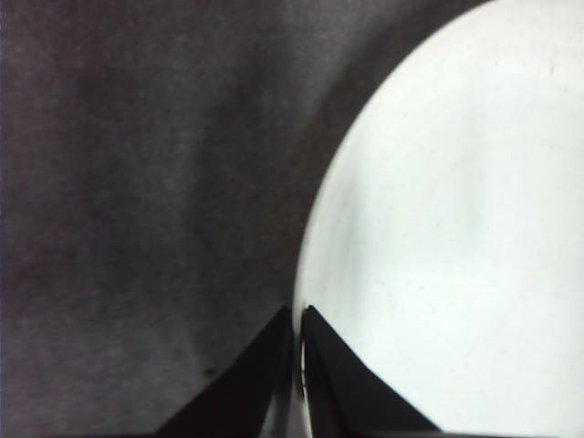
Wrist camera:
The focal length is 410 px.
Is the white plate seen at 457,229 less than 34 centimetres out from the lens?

Yes.

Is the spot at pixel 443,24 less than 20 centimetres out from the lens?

Yes.

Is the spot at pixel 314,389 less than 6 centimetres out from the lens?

No.

